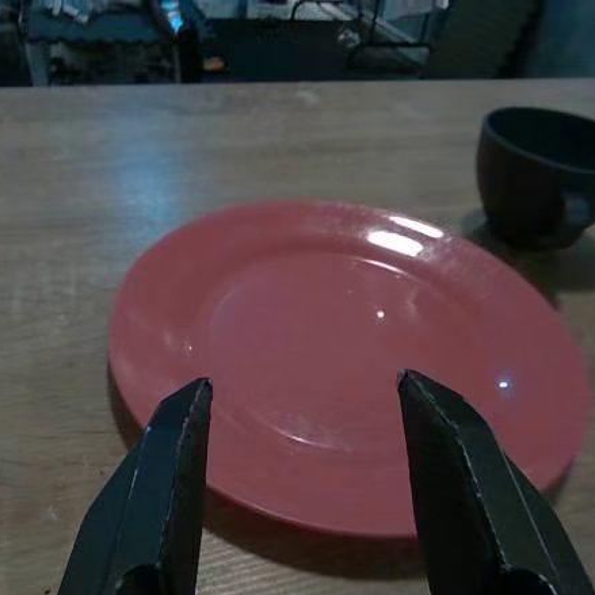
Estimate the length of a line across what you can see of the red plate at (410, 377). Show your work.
Actual size ~ 20.2 cm
Opposite edges: (110, 335), (589, 403)
Size in the image = sqrt((589 - 110)**2 + (403 - 335)**2) = 484 px
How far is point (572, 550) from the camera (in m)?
0.069
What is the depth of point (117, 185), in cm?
37.5
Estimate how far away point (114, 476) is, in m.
0.079
